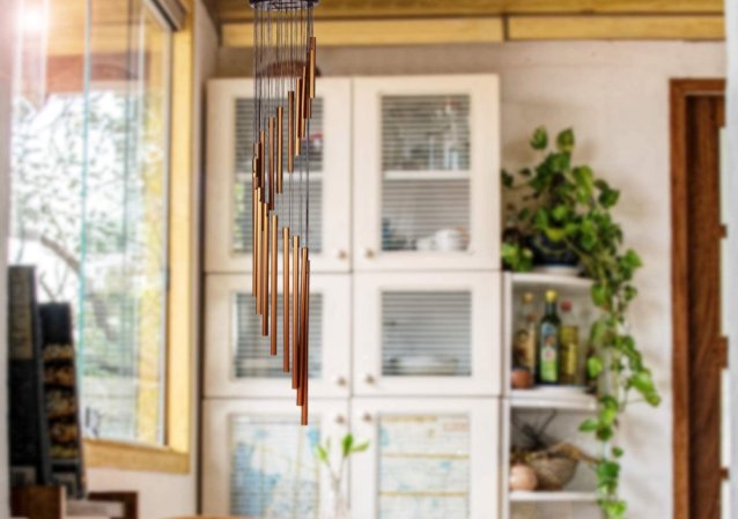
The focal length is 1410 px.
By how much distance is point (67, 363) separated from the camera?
2.76 meters

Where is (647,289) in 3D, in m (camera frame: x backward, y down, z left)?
(-4.85, 0.10, -0.96)

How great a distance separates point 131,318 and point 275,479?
2.82 ft

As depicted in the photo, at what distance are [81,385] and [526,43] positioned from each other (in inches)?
86.3

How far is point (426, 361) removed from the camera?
4.51 meters

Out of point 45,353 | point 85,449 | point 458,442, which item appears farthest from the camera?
point 458,442

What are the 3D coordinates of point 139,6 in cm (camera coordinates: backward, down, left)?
(-402, -72, 65)

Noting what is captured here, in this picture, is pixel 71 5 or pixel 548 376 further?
pixel 548 376

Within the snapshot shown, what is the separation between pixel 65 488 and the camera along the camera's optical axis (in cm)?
272

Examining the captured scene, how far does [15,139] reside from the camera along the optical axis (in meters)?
2.96

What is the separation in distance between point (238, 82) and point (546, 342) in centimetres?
131

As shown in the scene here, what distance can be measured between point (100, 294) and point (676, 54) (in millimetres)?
2312

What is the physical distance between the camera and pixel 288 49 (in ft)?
14.8

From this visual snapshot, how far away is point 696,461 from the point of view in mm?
4859

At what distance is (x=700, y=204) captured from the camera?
16.1 feet

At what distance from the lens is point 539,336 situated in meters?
4.67

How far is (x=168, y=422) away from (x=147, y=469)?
0.43 metres

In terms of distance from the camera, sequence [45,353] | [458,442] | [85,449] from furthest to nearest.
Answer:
[458,442] > [85,449] > [45,353]

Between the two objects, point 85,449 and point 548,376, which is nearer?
point 85,449

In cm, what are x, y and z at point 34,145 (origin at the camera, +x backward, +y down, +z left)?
(-308, -25, 73)

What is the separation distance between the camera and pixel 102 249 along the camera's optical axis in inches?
143

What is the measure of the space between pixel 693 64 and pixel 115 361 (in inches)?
91.7

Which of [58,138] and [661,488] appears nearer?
[58,138]
